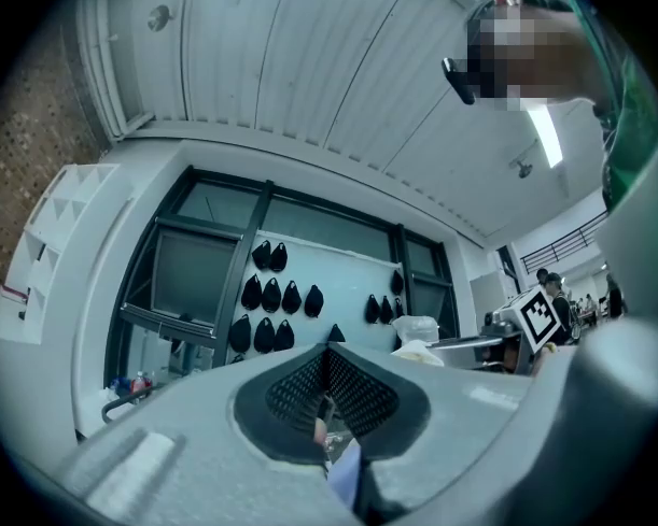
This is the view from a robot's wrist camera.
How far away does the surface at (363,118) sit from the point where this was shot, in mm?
1215
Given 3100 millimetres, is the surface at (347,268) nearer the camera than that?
yes
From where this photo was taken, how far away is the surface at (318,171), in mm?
1514
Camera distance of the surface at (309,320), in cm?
130.9
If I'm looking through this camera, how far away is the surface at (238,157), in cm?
131.6
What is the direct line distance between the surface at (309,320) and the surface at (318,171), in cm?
141.1
